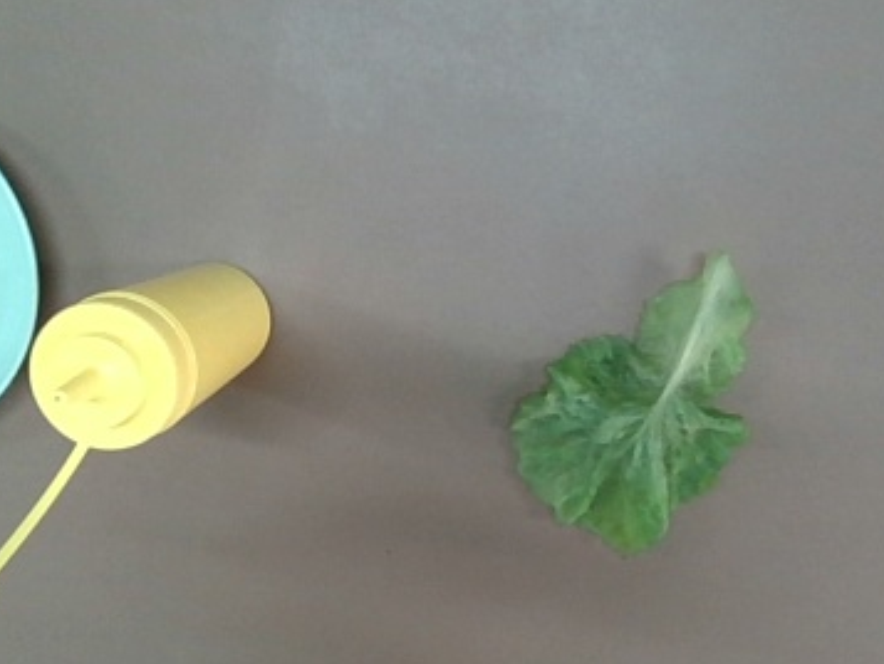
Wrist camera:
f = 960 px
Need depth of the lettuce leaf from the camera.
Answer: 52.8 cm.
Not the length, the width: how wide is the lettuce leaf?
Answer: 10.4 cm.
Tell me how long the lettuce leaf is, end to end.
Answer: 15.7 cm.
